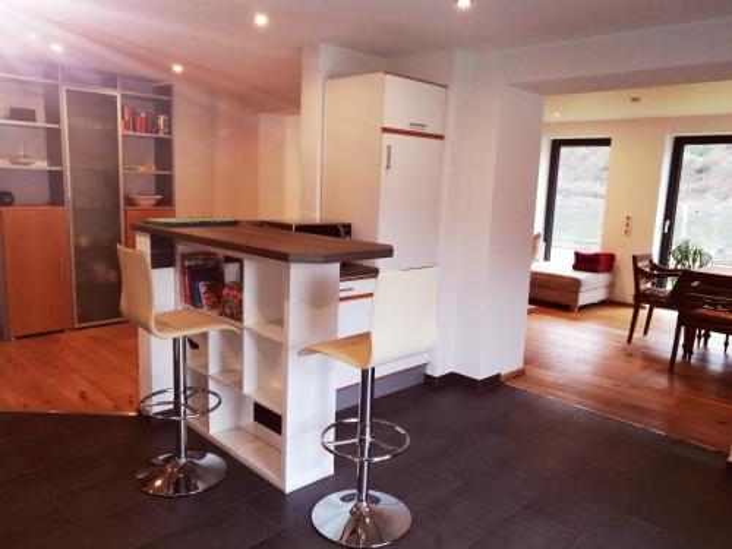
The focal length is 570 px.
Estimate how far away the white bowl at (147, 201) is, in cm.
566.4
